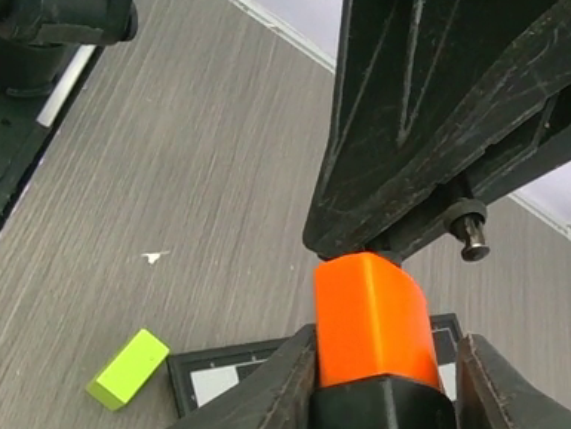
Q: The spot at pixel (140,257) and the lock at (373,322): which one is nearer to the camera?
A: The lock at (373,322), I think.
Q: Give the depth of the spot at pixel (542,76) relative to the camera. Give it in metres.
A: That's 0.12 m.
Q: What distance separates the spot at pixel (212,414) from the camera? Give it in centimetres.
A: Roughly 9 cm from the viewpoint.
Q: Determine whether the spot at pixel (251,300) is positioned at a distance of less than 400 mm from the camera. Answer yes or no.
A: no
